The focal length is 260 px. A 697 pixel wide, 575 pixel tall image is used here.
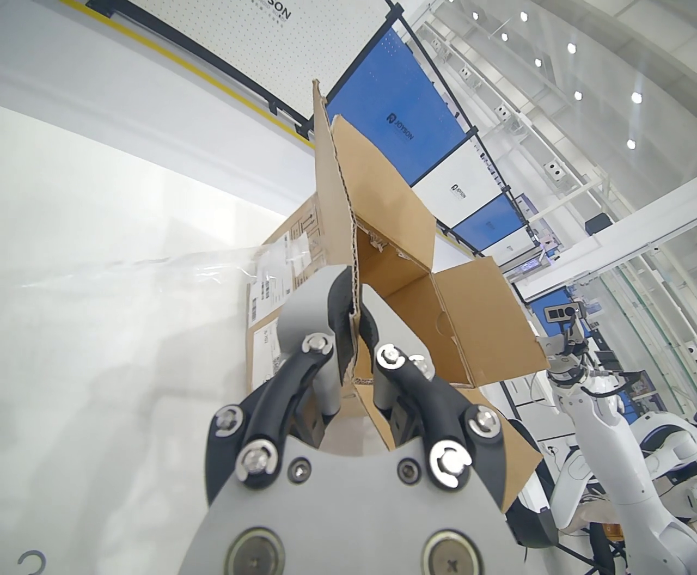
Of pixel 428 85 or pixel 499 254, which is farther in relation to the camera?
pixel 499 254

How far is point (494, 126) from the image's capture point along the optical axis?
18.432 ft

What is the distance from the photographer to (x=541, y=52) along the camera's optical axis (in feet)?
16.27

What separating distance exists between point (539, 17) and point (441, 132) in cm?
505.5

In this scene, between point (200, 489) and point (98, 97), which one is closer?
point (200, 489)

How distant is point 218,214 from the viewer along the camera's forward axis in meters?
0.42

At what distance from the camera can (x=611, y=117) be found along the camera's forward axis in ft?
14.89

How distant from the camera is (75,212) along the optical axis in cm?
27.6

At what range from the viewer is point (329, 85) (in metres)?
1.98

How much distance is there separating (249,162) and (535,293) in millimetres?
5547

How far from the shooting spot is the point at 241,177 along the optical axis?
59.03 inches

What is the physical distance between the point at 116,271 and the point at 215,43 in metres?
2.18

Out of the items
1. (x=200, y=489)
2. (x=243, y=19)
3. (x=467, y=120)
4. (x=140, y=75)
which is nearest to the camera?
(x=200, y=489)

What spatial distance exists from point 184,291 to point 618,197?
24.093ft

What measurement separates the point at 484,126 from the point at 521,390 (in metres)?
5.73

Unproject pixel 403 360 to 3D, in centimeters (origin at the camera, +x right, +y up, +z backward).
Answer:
(1.6, -2.5, -8.9)

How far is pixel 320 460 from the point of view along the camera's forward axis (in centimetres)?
6.0

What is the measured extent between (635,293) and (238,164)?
7128 mm

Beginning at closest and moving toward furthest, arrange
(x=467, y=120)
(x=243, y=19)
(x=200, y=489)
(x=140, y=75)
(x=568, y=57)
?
(x=200, y=489) → (x=140, y=75) → (x=243, y=19) → (x=467, y=120) → (x=568, y=57)

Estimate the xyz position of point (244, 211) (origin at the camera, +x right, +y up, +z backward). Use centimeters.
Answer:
(-20.0, 13.9, -46.6)

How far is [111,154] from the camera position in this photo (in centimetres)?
33.6

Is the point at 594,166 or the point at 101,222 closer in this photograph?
the point at 101,222

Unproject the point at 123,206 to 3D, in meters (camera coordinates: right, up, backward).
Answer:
(-0.299, 0.105, -0.319)
